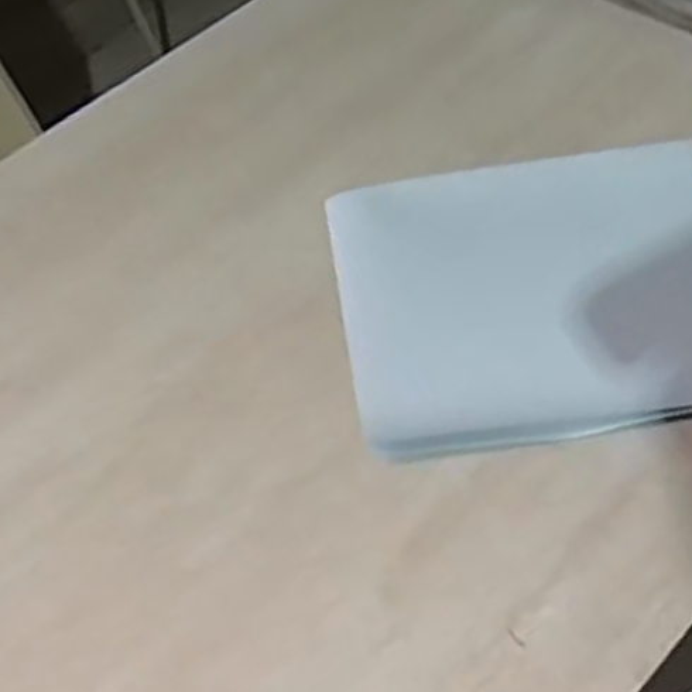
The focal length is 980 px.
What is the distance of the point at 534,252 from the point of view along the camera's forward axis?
2.155ft

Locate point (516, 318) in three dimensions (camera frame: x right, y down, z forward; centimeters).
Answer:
(11.1, -1.8, 63.6)

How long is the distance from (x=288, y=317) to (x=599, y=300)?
0.675 ft

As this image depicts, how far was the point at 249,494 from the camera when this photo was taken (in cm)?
59.2

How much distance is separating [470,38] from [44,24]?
138.8cm

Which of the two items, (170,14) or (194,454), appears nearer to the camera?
(194,454)

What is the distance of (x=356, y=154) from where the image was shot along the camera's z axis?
735 mm

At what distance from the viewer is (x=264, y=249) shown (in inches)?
27.70

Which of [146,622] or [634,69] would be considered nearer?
[146,622]

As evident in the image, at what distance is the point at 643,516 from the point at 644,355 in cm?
11.0

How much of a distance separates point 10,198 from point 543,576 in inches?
18.50

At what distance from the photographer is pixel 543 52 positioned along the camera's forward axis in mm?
772

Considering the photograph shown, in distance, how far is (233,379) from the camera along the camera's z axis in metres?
0.648

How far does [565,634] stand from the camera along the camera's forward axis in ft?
1.703

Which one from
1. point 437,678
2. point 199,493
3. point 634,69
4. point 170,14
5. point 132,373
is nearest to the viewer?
point 437,678

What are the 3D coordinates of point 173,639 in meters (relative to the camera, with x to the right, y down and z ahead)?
(-0.095, 0.162, 0.544)

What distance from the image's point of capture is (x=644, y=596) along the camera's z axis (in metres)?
0.530

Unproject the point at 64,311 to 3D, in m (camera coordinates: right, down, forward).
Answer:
(-0.186, -0.021, 0.693)

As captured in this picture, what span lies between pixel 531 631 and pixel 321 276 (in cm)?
28.4

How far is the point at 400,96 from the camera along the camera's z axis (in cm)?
76.0

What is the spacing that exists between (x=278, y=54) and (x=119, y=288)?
0.235 meters

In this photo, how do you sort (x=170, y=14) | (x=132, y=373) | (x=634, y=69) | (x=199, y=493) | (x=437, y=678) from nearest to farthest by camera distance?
(x=437, y=678), (x=199, y=493), (x=132, y=373), (x=634, y=69), (x=170, y=14)

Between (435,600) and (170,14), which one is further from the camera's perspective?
(170,14)
